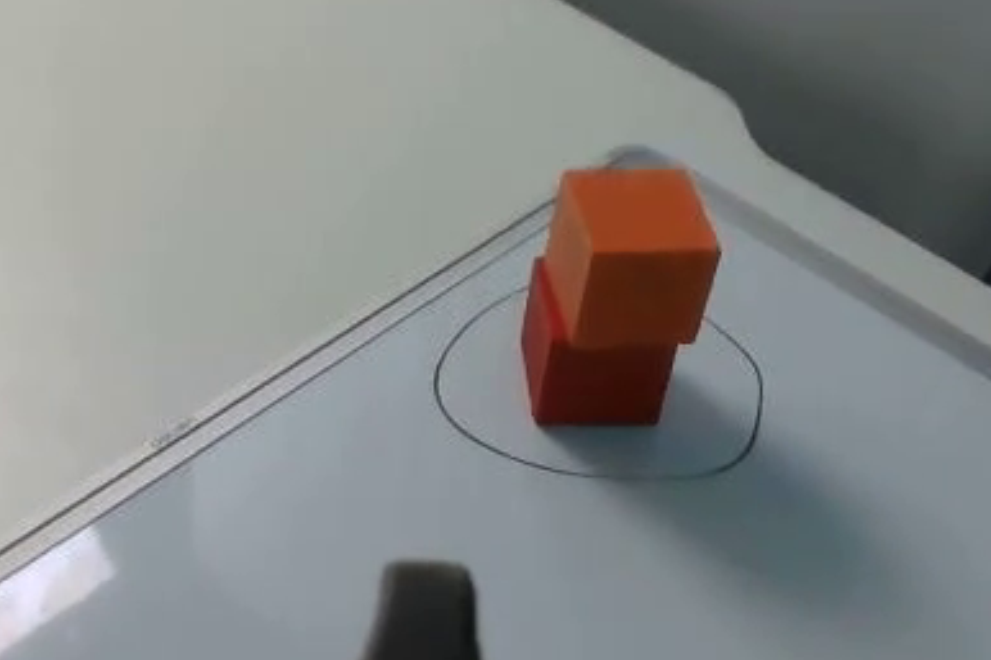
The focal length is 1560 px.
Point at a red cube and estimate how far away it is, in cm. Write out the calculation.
Position in the image: (591, 373)
Endpoints: (521, 338), (670, 368)
Size in the image = sqrt((670 - 521)^2 + (368 - 338)^2) = 152 px
True size: about 6.2 cm
Depth = focal length * true size / size in the image = 1560 * 6.2 / 152 = 63.6 cm
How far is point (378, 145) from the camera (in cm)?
77.4
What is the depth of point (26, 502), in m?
0.594
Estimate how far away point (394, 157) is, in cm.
76.8
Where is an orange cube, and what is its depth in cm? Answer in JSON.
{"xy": [635, 258], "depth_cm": 56.6}
